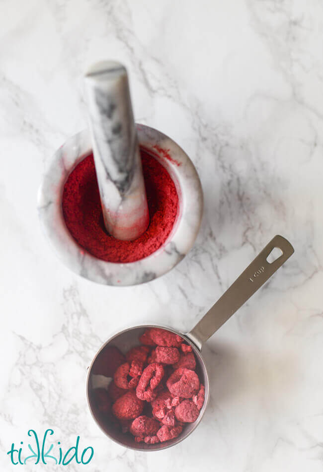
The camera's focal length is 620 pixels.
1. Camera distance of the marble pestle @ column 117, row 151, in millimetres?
336 mm
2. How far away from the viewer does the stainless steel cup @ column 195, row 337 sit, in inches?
16.8 in
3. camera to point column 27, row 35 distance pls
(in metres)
0.430 m
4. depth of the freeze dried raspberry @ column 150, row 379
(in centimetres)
42.8 cm
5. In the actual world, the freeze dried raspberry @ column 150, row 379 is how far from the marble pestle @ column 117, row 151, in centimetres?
17.2 cm
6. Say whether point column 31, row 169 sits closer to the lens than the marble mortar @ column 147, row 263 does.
no
